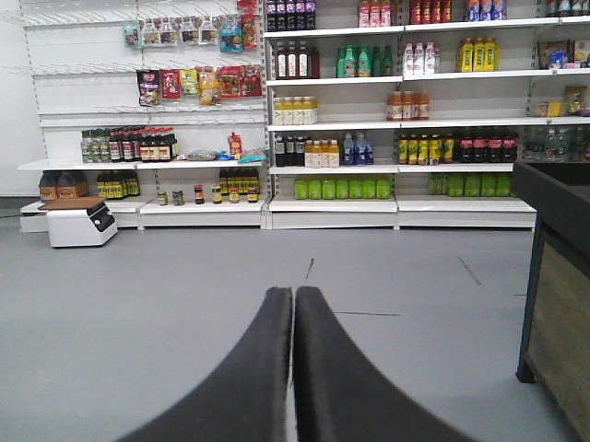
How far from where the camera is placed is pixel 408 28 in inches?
111.71

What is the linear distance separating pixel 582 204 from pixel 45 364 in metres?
1.825

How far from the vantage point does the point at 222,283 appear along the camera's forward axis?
2355 mm

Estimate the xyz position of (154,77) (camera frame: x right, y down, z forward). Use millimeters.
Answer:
(-950, -908, 3187)

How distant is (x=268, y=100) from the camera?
3303mm

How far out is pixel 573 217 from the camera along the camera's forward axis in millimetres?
1063

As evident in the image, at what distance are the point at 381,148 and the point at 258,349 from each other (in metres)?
3.347

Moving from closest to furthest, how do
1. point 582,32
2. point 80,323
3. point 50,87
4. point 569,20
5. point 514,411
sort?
point 514,411 < point 80,323 < point 569,20 < point 582,32 < point 50,87

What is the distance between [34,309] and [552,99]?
3.322 metres

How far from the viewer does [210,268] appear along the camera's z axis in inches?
100.72

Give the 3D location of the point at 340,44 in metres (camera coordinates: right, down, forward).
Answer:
(0.339, -1.126, 3.138)

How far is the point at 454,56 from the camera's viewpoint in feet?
10.120

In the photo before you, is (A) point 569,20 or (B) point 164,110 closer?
(A) point 569,20

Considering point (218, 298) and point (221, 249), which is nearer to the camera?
point (218, 298)

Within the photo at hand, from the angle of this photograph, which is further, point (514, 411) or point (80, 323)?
point (80, 323)

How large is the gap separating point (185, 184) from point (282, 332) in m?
3.581

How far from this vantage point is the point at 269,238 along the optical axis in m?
3.016

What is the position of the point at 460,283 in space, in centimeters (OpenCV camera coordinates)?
(84.5, 37.6, 228.5)

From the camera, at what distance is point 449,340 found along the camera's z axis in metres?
1.795

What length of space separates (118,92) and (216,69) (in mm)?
755

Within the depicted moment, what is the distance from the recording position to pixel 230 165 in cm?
313.2

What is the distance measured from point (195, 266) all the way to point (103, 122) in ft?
5.363

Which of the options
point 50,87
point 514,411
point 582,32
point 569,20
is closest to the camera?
point 514,411
